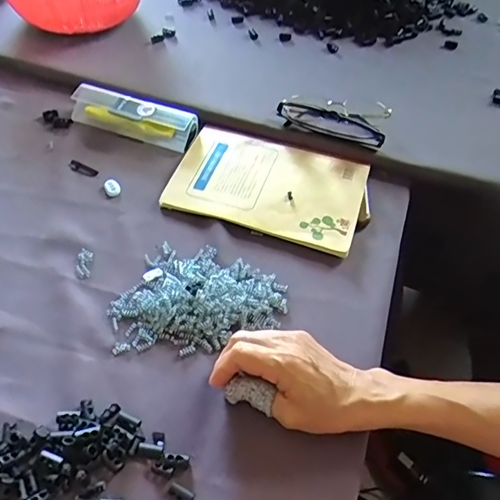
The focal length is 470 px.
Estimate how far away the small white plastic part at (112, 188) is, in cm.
51.4
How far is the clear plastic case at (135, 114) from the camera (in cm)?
57.0
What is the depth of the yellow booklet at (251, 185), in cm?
52.0
